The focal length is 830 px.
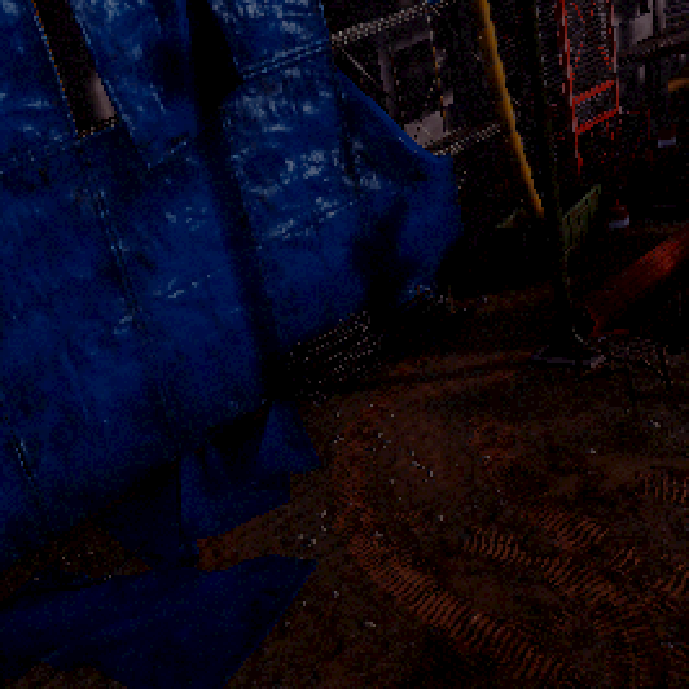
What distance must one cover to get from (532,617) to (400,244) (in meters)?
14.5

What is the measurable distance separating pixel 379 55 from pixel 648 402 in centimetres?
1397

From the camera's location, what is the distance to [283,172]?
73.1 ft

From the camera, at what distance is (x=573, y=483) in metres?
16.2

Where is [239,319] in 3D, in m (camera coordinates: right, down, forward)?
(-2.81, -0.56, 21.59)

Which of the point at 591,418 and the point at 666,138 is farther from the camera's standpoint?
the point at 666,138

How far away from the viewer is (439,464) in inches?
700

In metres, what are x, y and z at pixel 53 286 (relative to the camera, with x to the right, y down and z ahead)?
(-6.42, -1.27, 17.61)

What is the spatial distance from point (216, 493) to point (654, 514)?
859cm

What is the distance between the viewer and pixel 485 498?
1629cm

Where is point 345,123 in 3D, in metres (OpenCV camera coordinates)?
(-0.23, -5.77, 23.77)

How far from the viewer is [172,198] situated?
64.9ft

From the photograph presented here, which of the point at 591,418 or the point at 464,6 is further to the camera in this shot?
the point at 464,6

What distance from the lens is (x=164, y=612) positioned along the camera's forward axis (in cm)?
1436

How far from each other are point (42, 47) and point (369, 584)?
495 inches

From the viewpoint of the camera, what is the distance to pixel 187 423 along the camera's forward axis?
20619 mm

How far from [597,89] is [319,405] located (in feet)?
49.9

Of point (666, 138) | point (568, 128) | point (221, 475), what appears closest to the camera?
point (221, 475)

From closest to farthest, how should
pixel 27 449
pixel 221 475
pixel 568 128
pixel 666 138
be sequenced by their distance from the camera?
1. pixel 27 449
2. pixel 221 475
3. pixel 568 128
4. pixel 666 138

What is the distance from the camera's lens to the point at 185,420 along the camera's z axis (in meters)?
20.6

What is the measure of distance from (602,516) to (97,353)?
428 inches

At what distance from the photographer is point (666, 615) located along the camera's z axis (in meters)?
12.8
